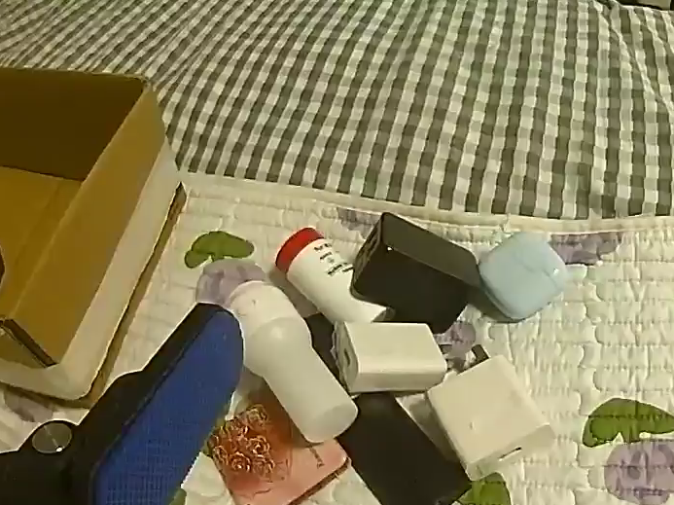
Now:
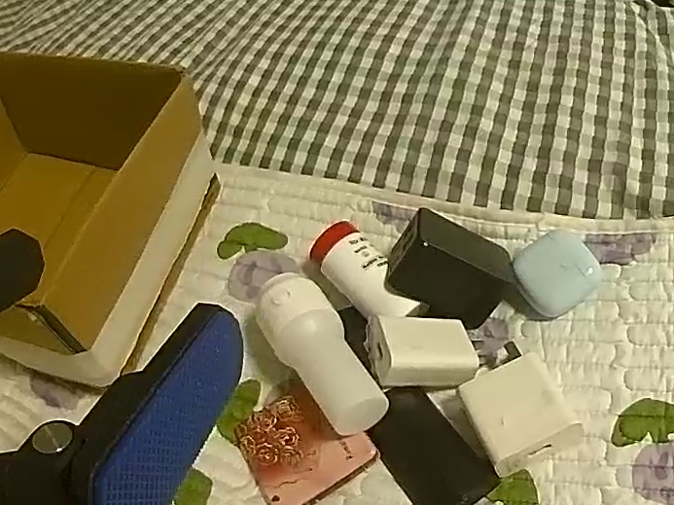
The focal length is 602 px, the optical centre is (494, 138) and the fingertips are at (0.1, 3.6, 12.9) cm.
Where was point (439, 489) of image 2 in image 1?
[411, 495]
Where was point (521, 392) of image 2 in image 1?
[490, 395]
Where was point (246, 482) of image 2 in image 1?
[220, 492]
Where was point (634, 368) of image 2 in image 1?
[603, 368]
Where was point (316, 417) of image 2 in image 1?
[286, 426]
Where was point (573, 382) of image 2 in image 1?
[541, 384]
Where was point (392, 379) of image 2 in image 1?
[360, 385]
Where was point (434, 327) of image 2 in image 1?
[401, 332]
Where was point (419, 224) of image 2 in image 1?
[384, 229]
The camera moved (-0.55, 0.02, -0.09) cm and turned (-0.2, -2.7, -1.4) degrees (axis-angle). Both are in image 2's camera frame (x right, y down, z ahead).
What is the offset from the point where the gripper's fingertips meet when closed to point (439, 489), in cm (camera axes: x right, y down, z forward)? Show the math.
In image 1: (411, 495)
Lens distortion: too large to triangulate
Depth by eye: about 25.7 cm
Right of the camera: about -2.7 cm
Down from the camera: about 17.2 cm
From the fingertips = (right, down, depth) - fingertips = (-2.7, 17.2, 25.7) - (0.1, 3.6, 12.9) = (-2.8, 13.6, 12.8) cm
Between the fingers? no
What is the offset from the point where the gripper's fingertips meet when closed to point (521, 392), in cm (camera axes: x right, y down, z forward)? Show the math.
In image 1: (490, 395)
Lens distortion: too large to triangulate
Depth by eye: about 28.7 cm
Right of the camera: about 1.4 cm
Down from the camera: about 13.0 cm
From the fingertips = (right, down, depth) - fingertips = (1.4, 13.0, 28.7) - (0.1, 3.6, 12.9) = (1.3, 9.4, 15.8) cm
Between the fingers? no
